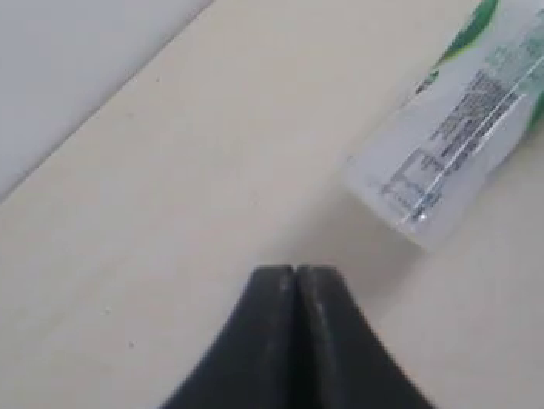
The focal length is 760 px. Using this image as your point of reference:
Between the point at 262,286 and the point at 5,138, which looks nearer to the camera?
the point at 262,286

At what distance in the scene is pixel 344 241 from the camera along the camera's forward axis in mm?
432

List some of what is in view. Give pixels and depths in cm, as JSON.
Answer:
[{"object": "white-and-green label", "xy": [484, 88], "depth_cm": 35.3}]

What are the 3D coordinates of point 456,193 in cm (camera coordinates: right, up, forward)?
(8.9, 0.5, 36.6)

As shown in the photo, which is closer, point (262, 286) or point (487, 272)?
point (262, 286)

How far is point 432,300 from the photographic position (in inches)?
15.96

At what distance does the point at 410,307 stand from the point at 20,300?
0.871 feet

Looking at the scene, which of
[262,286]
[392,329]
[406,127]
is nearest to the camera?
[262,286]

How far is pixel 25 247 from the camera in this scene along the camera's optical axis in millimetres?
530

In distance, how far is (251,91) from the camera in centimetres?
47.7

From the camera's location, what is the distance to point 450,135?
35.6 cm

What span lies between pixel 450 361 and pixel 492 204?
3.29 inches

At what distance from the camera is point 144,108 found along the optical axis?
510mm

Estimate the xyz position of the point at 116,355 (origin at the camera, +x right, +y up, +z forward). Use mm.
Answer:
(-95, -91, 483)

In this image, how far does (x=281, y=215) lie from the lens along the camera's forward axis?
0.45 meters

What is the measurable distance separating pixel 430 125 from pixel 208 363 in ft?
0.95

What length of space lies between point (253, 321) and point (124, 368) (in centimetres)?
39.9

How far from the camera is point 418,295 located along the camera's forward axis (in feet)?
1.34
